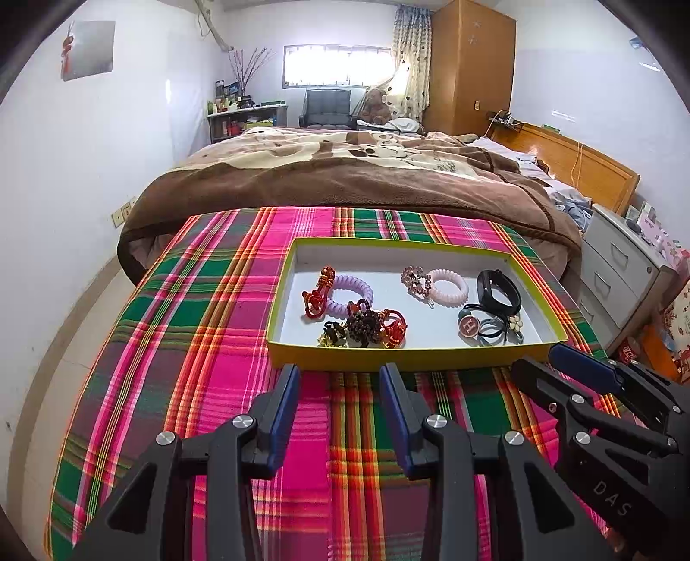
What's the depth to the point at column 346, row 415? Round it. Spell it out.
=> Eighteen centimetres
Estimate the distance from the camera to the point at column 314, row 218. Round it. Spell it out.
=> Thirty-nine centimetres
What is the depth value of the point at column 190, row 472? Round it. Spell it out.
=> Six centimetres
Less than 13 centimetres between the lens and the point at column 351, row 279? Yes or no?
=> No
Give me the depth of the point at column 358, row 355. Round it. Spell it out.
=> Eighteen centimetres
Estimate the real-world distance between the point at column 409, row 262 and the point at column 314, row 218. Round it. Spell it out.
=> Seventeen centimetres
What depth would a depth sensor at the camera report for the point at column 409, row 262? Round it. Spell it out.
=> Thirty centimetres
